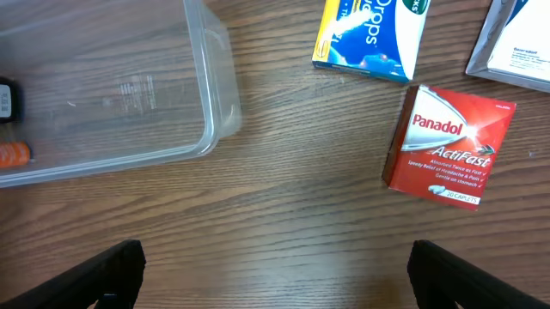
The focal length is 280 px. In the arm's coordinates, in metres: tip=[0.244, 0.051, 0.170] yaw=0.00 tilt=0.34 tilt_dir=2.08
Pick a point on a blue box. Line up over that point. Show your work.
Blue box: at (371, 29)
Spot straight below the gripper: (304, 164)
Offset right in the picture ≈ 0.052 m
Offset up in the picture ≈ 0.114 m
Picture right, in the arm's axes = (cos(yaw), sin(yaw)) = (cos(0.00), sin(0.00)) = (1.000, 0.000)
Picture up, in the arm's axes = (-sin(yaw), cos(yaw)) = (0.000, 1.000)
Move = offset right · picture right + offset up · picture up = 0.052 · (1.000, 0.000) + 0.114 · (0.000, 1.000) = (0.052, 0.114) m
New position = tip + move = (0.244, 0.051) + (0.052, 0.114) = (0.296, 0.165) m
Distance to move = √(0.052² + 0.114²) = 0.125 m
Lined up before the move (within 0.02 m)? 0.125 ≥ 0.02, so no
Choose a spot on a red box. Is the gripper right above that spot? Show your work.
Red box: at (453, 124)
Spot straight below the gripper: (304, 164)
Offset right in the picture ≈ 0.115 m
Offset up in the picture ≈ 0.040 m
Picture right, in the arm's axes = (cos(yaw), sin(yaw)) = (cos(0.00), sin(0.00)) = (1.000, 0.000)
Picture up, in the arm's axes = (-sin(yaw), cos(yaw)) = (0.000, 1.000)
Move = offset right · picture right + offset up · picture up = 0.115 · (1.000, 0.000) + 0.040 · (0.000, 1.000) = (0.115, 0.040) m
New position = tip + move = (0.244, 0.051) + (0.115, 0.040) = (0.359, 0.091) m
Distance to move = √(0.115² + 0.040²) = 0.122 m
Lined up (within 0.02 m)? 0.122 ≥ 0.02, so no
